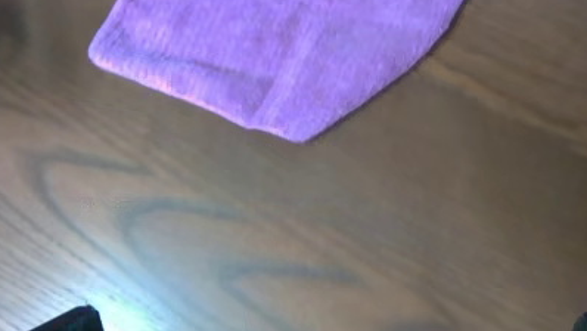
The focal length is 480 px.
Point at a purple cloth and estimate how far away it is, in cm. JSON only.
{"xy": [285, 6], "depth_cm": 43.5}
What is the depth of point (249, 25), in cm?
43.2
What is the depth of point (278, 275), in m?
0.382
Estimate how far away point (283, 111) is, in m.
0.403
